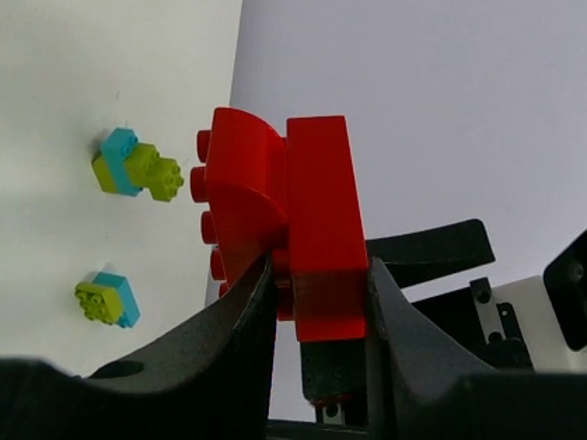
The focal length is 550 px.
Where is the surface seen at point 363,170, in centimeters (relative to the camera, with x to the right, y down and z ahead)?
(10.9, -7.7, 84.5)

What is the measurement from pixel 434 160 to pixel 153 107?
0.414m

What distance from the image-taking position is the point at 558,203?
776 millimetres

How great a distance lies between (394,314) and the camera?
9.9 centimetres

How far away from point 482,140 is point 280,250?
2.360 ft

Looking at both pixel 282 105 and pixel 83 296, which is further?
pixel 282 105

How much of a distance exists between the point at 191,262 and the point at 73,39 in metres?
0.389

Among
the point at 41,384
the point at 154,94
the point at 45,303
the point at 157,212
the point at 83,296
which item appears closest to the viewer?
the point at 41,384

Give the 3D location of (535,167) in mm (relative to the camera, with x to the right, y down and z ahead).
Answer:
(358, -77, 778)

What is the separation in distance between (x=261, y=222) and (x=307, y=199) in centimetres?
1.4

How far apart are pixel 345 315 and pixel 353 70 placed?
0.736 metres

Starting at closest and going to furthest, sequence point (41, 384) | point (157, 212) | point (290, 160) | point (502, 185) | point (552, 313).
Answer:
1. point (41, 384)
2. point (290, 160)
3. point (552, 313)
4. point (157, 212)
5. point (502, 185)

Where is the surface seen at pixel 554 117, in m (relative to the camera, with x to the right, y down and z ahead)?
(0.381, -0.150, 0.764)

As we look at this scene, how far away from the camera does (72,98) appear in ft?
1.692

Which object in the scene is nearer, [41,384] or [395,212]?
[41,384]

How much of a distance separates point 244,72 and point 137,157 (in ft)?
1.245

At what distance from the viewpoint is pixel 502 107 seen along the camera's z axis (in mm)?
781

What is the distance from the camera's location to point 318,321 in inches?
5.79

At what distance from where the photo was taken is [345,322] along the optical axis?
147 millimetres

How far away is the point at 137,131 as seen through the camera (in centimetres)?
62.7

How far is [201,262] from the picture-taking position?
85.0 cm

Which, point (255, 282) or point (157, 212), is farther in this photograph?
point (157, 212)

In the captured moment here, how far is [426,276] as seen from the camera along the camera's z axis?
0.239 meters
